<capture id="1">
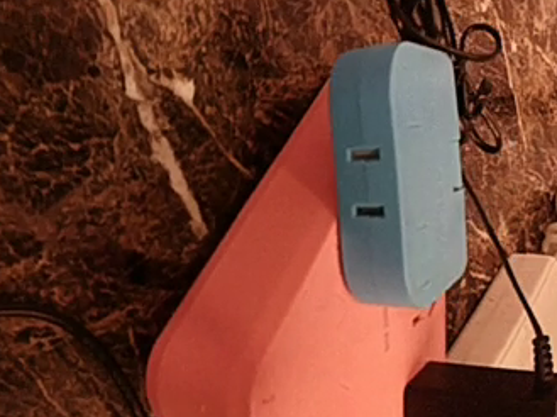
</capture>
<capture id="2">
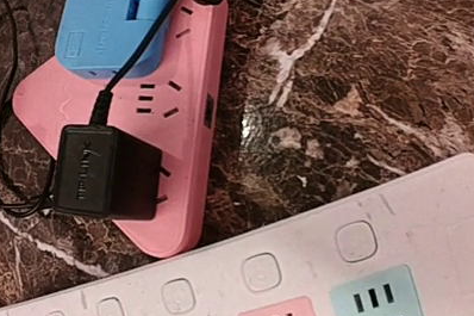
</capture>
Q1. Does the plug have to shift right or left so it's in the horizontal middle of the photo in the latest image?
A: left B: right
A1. B

